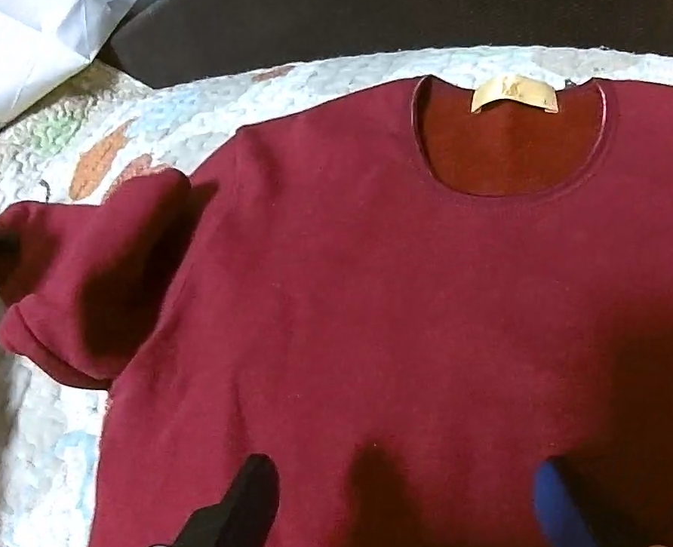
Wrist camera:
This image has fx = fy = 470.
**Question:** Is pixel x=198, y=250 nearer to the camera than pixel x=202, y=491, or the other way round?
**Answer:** pixel x=202, y=491

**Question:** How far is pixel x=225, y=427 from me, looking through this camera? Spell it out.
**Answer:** eighteen centimetres

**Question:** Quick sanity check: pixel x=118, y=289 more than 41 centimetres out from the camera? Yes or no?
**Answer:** no

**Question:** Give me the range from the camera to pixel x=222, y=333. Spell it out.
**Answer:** twenty-one centimetres

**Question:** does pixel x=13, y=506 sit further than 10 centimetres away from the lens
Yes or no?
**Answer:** yes

